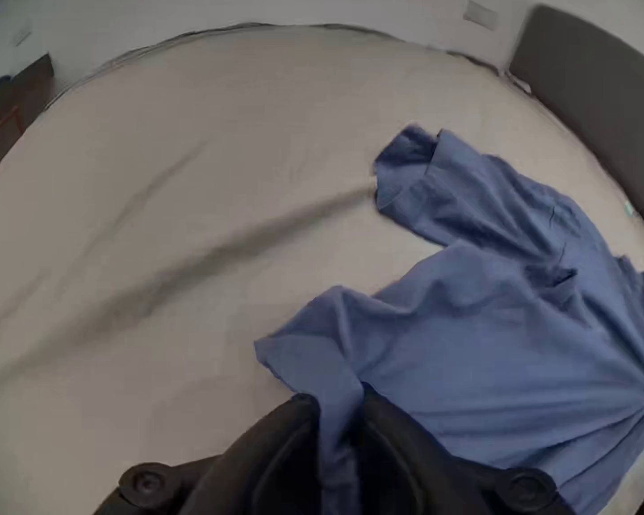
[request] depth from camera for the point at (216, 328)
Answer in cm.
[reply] about 13.3 cm
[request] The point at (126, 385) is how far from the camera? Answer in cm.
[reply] about 10.7 cm
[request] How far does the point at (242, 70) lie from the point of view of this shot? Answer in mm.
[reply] about 366 mm
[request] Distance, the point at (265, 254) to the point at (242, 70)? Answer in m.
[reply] about 0.408 m
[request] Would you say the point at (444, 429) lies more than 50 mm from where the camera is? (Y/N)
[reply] Y
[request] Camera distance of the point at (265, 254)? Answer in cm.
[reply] about 16.1 cm
